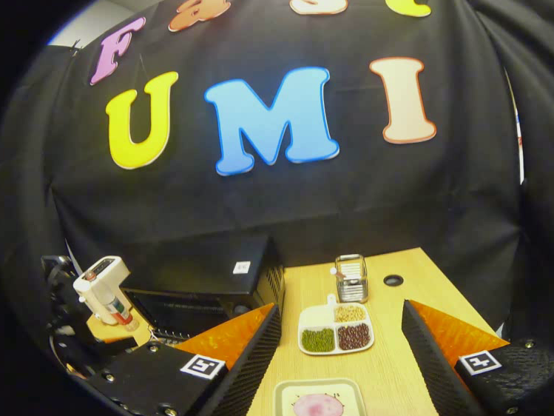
Measured point to point, the oven at (210, 279) and pixel (221, 364) are 38.5 centimeters apart.
In this photo, of the oven at (210, 279) and pixel (294, 215), the more distant one is pixel (294, 215).
The z-distance from the camera to pixel (232, 201) is 66.9 centimeters.
By my estimate, pixel (221, 364) is 7.4 centimeters from the camera.
Pixel (340, 101) appears at a camera distance of 54.9 centimeters.
Looking through the camera, pixel (470, 199) is about 53.3 centimeters away.
Pixel (353, 209) appears at a camera distance of 63.5 centimeters.
